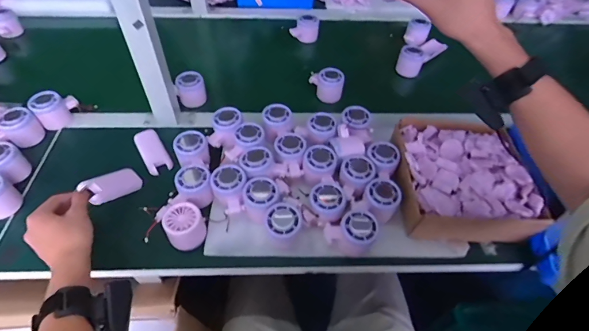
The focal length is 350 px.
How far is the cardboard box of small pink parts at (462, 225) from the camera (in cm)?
57.9
